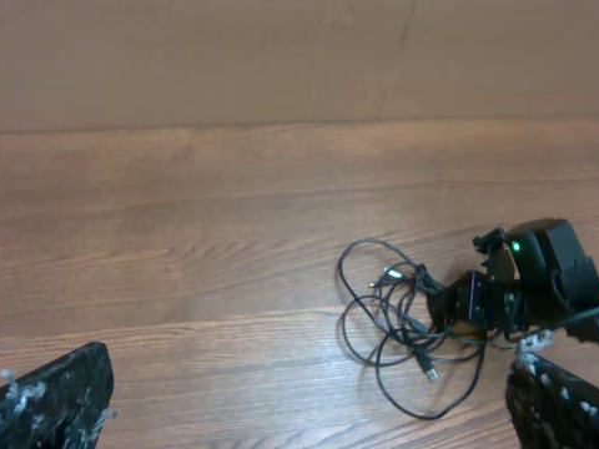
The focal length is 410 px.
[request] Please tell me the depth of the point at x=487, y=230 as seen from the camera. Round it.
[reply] ~0.70 m
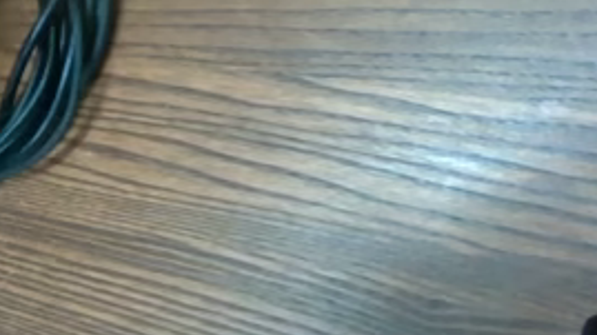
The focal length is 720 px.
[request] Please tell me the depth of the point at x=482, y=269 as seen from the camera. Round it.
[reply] ~0.26 m
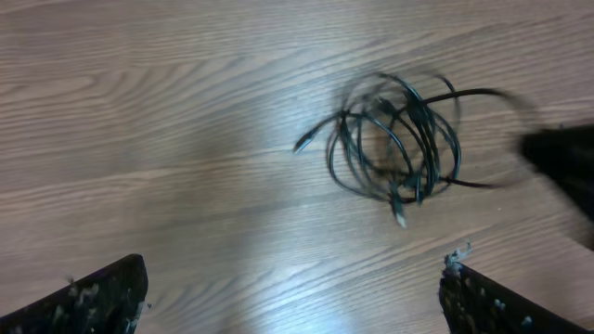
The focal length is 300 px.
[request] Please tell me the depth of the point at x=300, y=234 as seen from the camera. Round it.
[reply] ~0.41 m
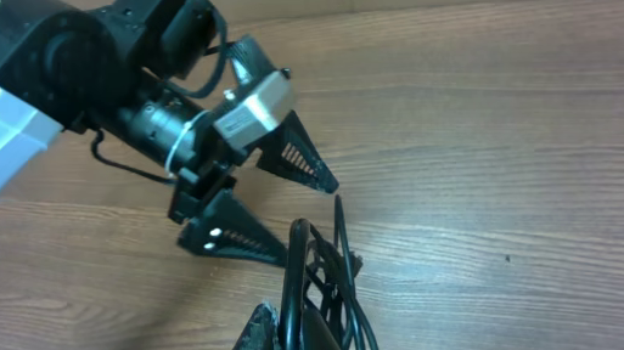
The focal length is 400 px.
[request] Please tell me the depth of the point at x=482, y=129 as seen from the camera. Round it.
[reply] ~0.57 m
